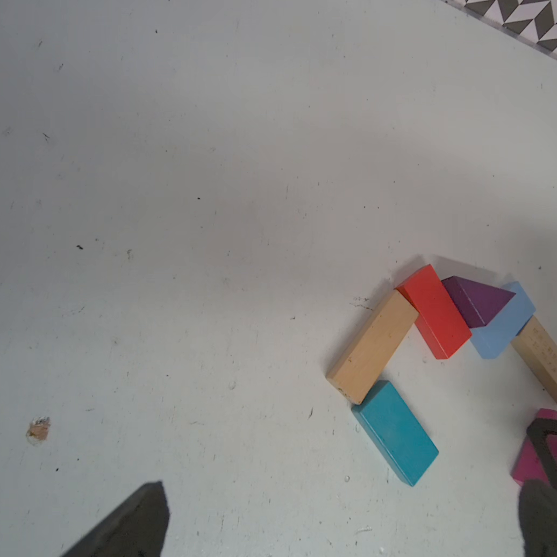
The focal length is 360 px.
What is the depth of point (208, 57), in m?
0.262
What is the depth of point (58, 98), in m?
0.219
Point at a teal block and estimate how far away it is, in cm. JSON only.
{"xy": [395, 433], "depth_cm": 23.5}
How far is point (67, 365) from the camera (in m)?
0.192
